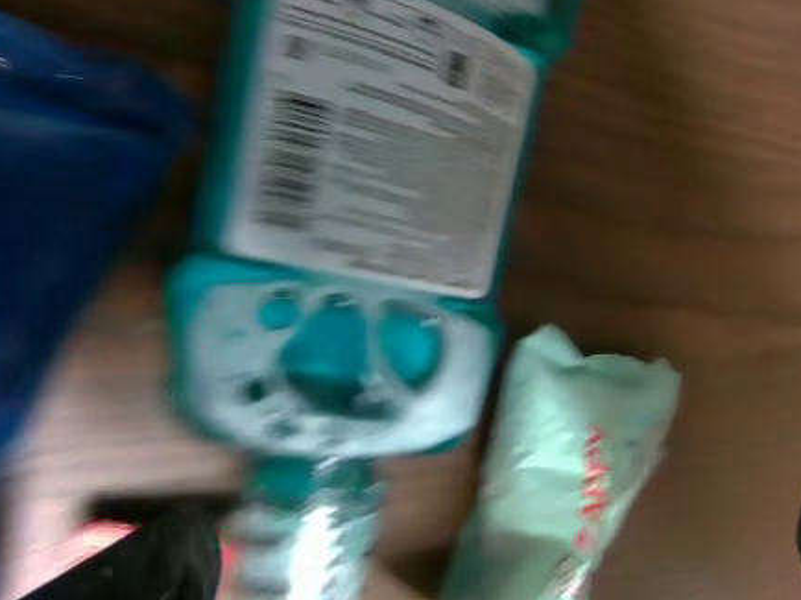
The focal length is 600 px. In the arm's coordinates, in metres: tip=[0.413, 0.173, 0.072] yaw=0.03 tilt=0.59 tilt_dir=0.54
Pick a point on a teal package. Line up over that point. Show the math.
Teal package: pixel (333, 355)
Where the gripper would land: (389, 453)
Gap right in the image ≈ -0.013 m
Gap up in the image ≈ 0.023 m
Image right, in the arm's axes = (cos(yaw), sin(yaw)) = (cos(0.03), sin(0.03)) = (1.000, 0.030)
Image up, in the arm's axes = (-sin(yaw), cos(yaw)) = (-0.030, 1.000)
Move = gap right · image right + gap up · image up = -0.013 · (1.000, 0.030) + 0.023 · (-0.030, 1.000) = (-0.014, 0.023) m
Target = tip + move = (0.413, 0.173) + (-0.014, 0.023) = (0.399, 0.196) m
Distance to move = √((-0.014)² + 0.023²) = 0.027 m
Lined up before the move (within 0.02 m)? 0.027 ≥ 0.02, so no
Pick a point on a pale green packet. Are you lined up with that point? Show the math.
Pale green packet: pixel (571, 482)
Where the gripper would land: (389, 453)
Gap right in the image ≈ 0.048 m
Gap up in the image ≈ -0.015 m
Image right, in the arm's axes = (cos(yaw), sin(yaw)) = (cos(0.03), sin(0.03)) = (1.000, 0.030)
Image up, in the arm's axes = (-sin(yaw), cos(yaw)) = (-0.030, 1.000)
Move = gap right · image right + gap up · image up = 0.048 · (1.000, 0.030) + (-0.015) · (-0.030, 1.000) = (0.048, -0.014) m
Target = tip + move = (0.413, 0.173) + (0.048, -0.014) = (0.461, 0.159) m
Distance to move = √(0.048² + (-0.014)²) = 0.050 m
Lined up (within 0.02 m)? 0.050 ≥ 0.02, so no
